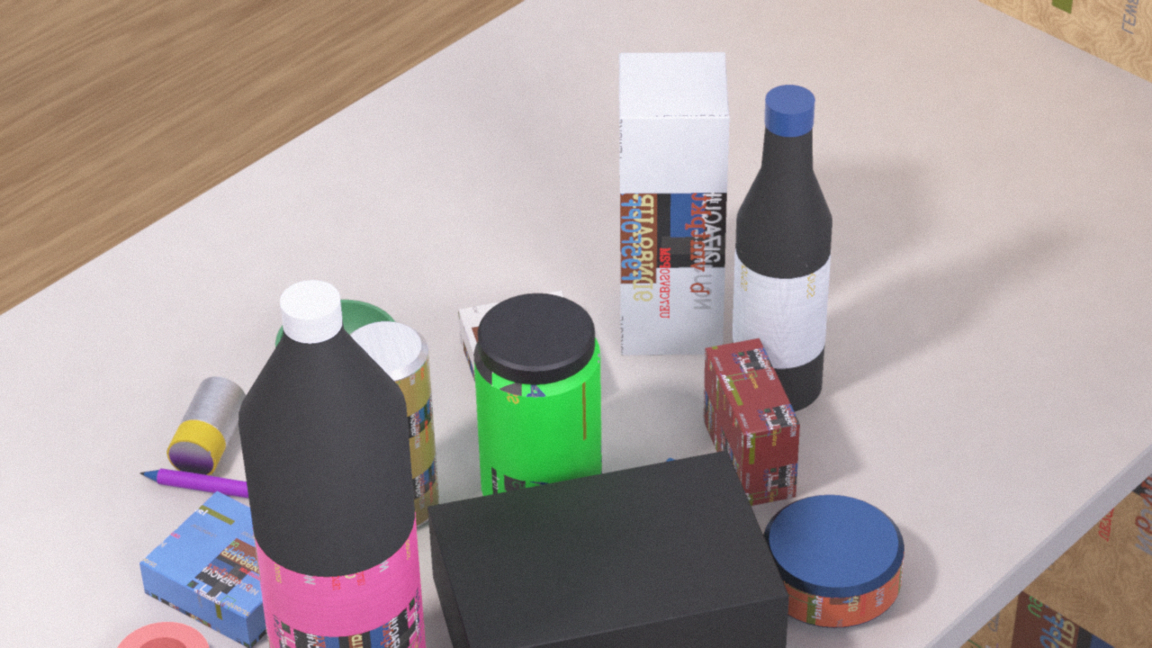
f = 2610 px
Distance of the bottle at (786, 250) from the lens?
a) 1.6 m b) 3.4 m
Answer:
a
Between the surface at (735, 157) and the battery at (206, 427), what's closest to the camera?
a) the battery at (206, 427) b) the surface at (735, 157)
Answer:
a
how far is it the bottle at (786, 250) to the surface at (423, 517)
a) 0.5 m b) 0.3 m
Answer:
b
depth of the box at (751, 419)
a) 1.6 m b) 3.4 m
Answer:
a
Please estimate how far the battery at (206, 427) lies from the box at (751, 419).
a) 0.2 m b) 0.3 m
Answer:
b
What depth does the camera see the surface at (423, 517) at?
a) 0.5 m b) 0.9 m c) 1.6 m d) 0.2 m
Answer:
c
